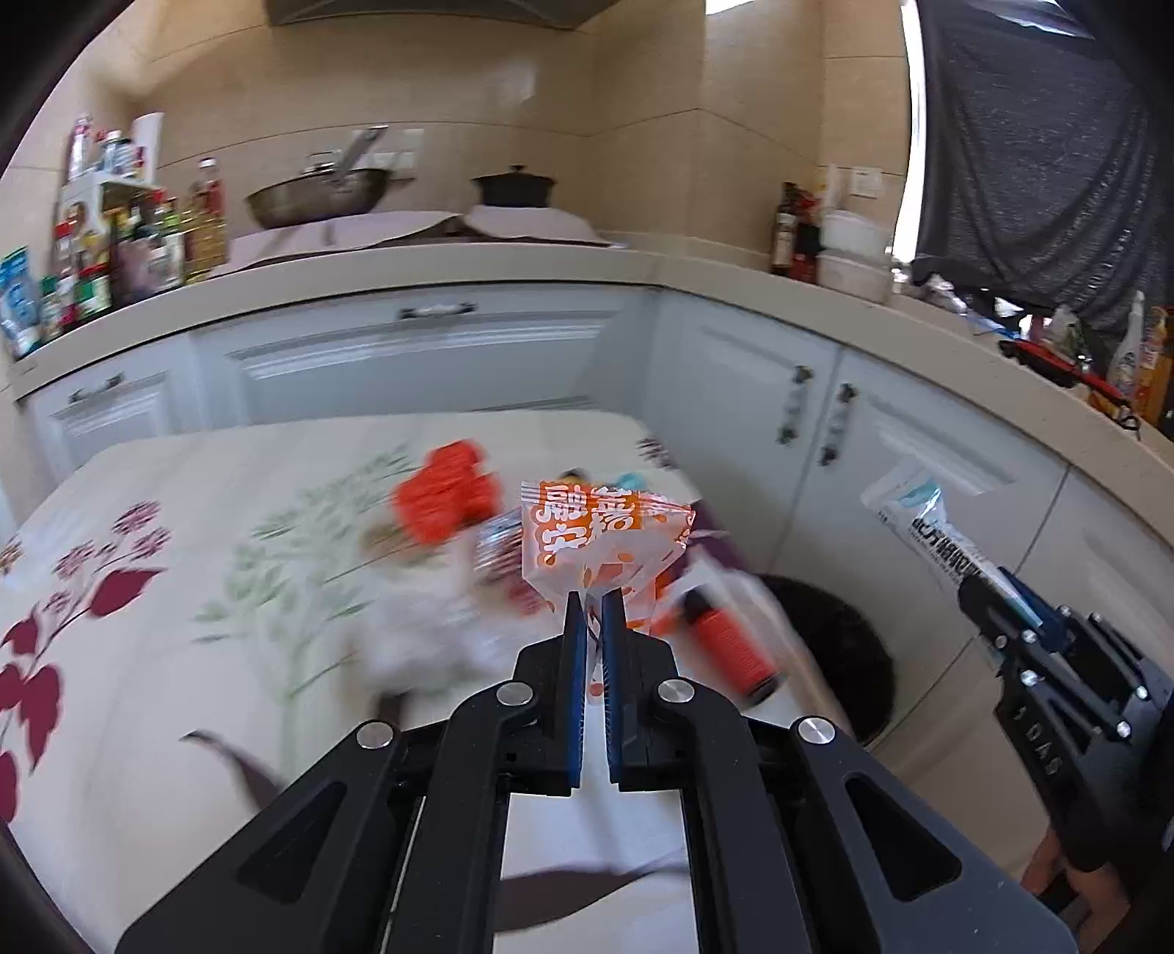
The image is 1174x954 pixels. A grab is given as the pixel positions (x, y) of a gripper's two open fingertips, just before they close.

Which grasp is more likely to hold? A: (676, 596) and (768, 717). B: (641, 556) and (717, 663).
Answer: A

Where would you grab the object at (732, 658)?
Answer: [[679, 597], [768, 713]]

